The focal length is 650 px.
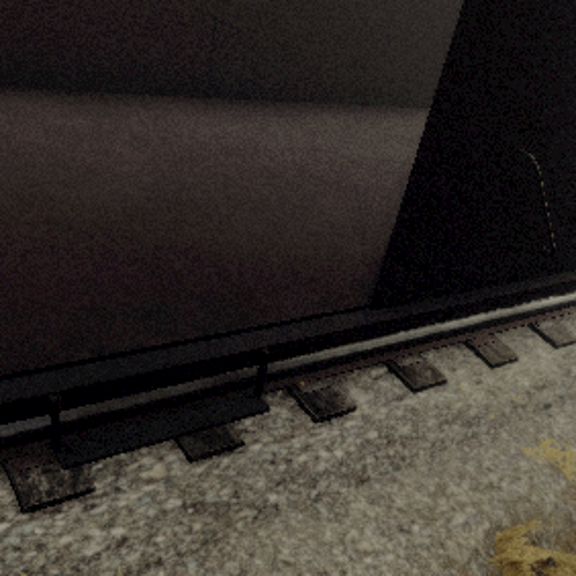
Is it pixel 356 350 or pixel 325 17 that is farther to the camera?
pixel 325 17

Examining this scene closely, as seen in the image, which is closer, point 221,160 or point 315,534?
point 315,534

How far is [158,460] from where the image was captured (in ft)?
14.4

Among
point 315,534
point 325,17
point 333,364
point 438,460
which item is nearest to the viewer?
point 315,534

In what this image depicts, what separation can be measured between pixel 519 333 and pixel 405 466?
2.54m

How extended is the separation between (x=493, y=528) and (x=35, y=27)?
5.14 meters

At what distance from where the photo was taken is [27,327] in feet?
10.9

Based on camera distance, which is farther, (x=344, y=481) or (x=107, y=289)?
(x=344, y=481)

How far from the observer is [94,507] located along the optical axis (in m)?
3.99

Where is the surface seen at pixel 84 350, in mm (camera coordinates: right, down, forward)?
(-942, 329, 3270)

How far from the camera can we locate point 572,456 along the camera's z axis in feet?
17.0

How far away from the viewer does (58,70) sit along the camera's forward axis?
594 centimetres

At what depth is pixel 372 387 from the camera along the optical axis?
5.48m

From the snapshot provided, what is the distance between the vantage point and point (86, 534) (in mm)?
3843

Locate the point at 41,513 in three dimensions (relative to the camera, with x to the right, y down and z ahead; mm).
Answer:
(-1427, 1353, 3897)

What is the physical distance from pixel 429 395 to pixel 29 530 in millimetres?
3245

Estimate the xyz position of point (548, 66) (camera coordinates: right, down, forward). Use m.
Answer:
(1.46, -1.19, 3.72)

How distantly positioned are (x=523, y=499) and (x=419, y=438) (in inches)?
38.5

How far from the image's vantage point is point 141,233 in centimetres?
431

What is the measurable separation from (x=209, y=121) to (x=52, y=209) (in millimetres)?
2198

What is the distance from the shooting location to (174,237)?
4.35 metres

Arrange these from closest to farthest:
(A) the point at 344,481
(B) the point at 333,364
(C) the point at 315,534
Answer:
(C) the point at 315,534, (A) the point at 344,481, (B) the point at 333,364

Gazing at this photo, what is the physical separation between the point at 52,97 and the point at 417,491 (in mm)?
4223
